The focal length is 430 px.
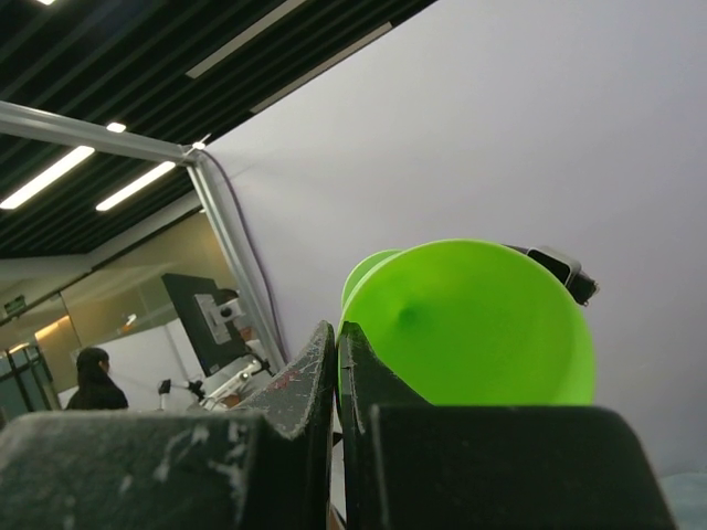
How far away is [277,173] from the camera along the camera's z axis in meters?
0.901

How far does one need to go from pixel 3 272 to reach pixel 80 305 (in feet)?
2.757

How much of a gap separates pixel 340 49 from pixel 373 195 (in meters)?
2.559

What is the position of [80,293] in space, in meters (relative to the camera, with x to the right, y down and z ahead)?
(-2.966, 0.266, 4.653)

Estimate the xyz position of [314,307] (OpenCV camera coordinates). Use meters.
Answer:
(-0.081, 0.080, 0.896)

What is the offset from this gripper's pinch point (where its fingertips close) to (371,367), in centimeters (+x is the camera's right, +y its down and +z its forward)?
(0.8, 0.2, -5.0)

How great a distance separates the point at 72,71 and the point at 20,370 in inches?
167.01

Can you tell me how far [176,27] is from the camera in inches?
83.97

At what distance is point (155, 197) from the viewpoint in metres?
4.097

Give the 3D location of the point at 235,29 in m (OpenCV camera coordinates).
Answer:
(-0.647, -1.319, 2.362)

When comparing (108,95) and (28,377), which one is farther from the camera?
(28,377)

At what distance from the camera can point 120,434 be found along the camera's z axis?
33 mm

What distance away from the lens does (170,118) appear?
288.0cm

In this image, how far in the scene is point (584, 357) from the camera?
13.9cm

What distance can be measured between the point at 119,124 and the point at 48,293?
3.000 m

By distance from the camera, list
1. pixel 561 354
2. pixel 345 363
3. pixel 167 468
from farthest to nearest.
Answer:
pixel 561 354
pixel 345 363
pixel 167 468

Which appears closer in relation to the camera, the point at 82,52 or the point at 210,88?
the point at 82,52

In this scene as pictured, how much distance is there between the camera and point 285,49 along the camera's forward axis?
2732 millimetres

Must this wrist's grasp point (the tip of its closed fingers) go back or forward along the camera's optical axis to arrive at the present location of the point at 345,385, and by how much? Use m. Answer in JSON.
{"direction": "back", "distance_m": 0.058}

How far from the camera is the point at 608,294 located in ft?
2.351

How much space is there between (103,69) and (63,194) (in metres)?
1.628

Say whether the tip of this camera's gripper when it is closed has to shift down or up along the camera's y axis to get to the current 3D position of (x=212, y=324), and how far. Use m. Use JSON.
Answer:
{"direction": "down", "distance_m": 0.097}

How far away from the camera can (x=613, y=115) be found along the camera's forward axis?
27.12 inches

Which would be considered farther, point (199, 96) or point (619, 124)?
point (199, 96)

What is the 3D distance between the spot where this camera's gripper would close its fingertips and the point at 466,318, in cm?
6.0

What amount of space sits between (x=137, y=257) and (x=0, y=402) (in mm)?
2437

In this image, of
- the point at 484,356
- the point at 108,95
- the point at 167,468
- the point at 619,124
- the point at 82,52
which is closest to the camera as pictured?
the point at 167,468
